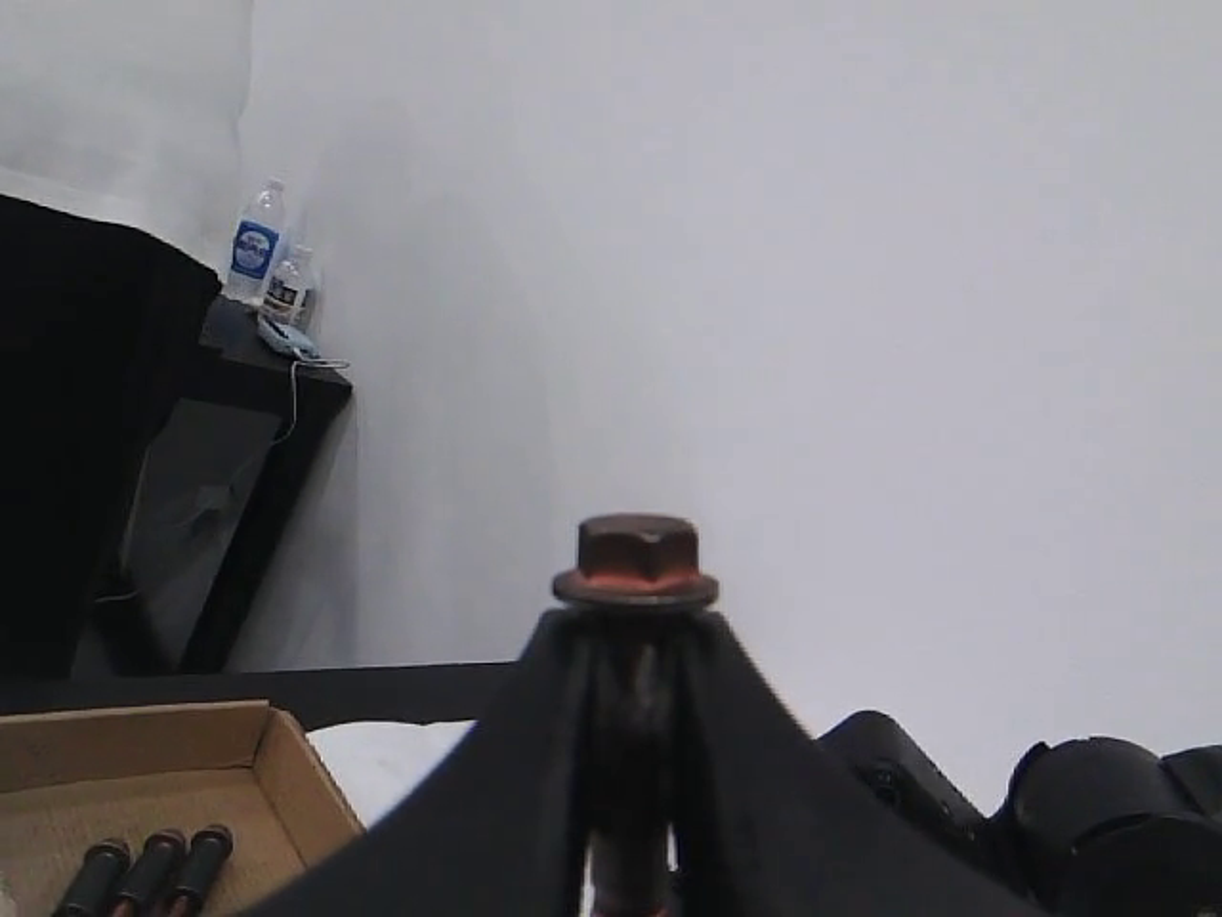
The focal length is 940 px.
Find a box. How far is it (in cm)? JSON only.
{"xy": [90, 774], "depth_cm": 49.6}
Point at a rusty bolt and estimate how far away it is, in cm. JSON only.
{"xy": [638, 562], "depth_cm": 10.7}
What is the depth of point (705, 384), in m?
0.947
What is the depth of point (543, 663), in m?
0.100
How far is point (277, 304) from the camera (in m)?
1.568
